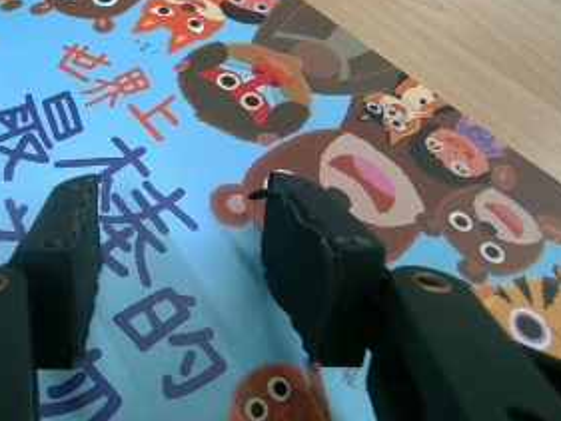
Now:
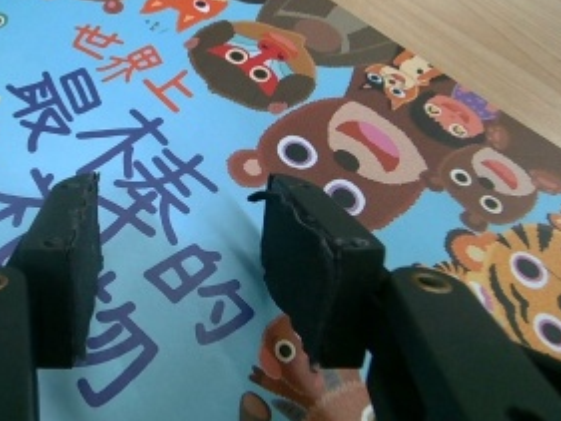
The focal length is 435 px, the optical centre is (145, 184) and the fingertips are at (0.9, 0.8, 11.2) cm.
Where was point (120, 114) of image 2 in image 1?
[102, 142]
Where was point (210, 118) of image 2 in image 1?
[196, 148]
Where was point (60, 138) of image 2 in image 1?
[38, 166]
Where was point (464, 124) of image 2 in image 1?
[467, 162]
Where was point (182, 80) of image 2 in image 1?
[169, 106]
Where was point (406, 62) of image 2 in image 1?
[409, 91]
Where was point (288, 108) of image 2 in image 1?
[279, 140]
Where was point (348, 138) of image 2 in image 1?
[341, 174]
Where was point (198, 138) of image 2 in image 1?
[181, 170]
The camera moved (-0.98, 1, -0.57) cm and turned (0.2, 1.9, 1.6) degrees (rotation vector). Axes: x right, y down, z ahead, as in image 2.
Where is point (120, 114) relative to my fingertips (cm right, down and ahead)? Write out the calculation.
Match in image 1: (102, 142)
Lens distortion: small
With the camera's turn undone = (102, 142) rotated by (-0.2, -1.9, -1.6) degrees = (86, 145)
Parallax in x = 86 - 120 = -34 px
Pixels from centre = 86 - 145 = -59 px
Depth = (focal length × move right - pixels from centre × move ahead) / parallax = (435 × (-0.98) - (-59) × (-0.57)) / (-34) = (-426.3 - 33.63) / (-34) = -459.93 / (-34) = 13.5 cm
Right of the camera = (x - centre x) × depth / focal length = (120 - 145) × 13.5 / 435 = -0.8 cm
Down from the camera = (y - centre y) × depth / focal length = (114 - 184) × 13.5 / 435 = -2.2 cm
Offset = (right, down, depth) - fingertips = (-0.8, -2.2, 13.5) - (0.9, 0.8, 11.2) = (-1.7, -3.0, 2.3) cm
Between the fingers? no
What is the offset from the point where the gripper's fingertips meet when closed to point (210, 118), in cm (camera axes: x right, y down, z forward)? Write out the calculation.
Match in image 1: (196, 148)
Lens distortion: small
With the camera's turn undone = (196, 148) rotated by (-0.2, -1.9, -1.6) degrees = (180, 148)
Parallax in x = 180 - 210 = -30 px
Pixels from centre = 180 - 145 = 35 px
Depth = (focal length × move right - pixels from centre × move ahead) / parallax = (435 × (-0.98) - 35 × (-0.57)) / (-30) = (-426.3 - (-19.95)) / (-30) = -406.35 / (-30) = 13.5 cm
Right of the camera = (x - centre x) × depth / focal length = (210 - 145) × 13.5 / 435 = 2.0 cm
Down from the camera = (y - centre y) × depth / focal length = (118 - 184) × 13.5 / 435 = -2.0 cm
Offset = (right, down, depth) - fingertips = (2.0, -2.0, 13.5) - (0.9, 0.8, 11.2) = (1.1, -2.8, 2.3) cm
Between the fingers? no
